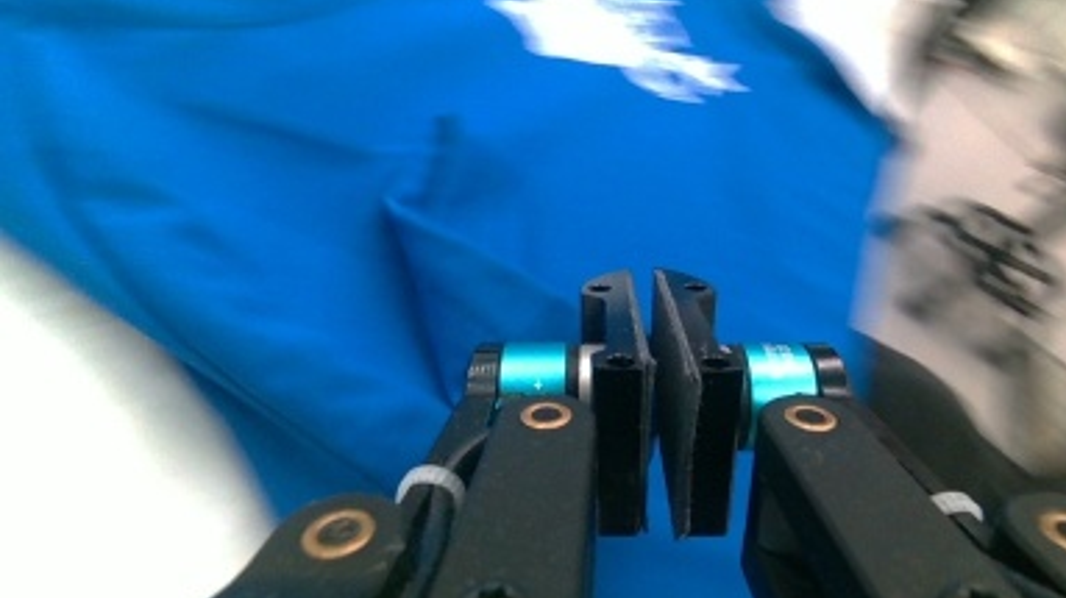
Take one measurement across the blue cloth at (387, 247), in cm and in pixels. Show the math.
Actual size ≈ 23.8 cm
Edge pixels: (26, 247), (858, 247)
Size in pixels = 858 - 26 = 832 px
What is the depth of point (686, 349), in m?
0.092
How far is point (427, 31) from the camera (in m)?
0.196
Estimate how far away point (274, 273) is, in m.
0.133
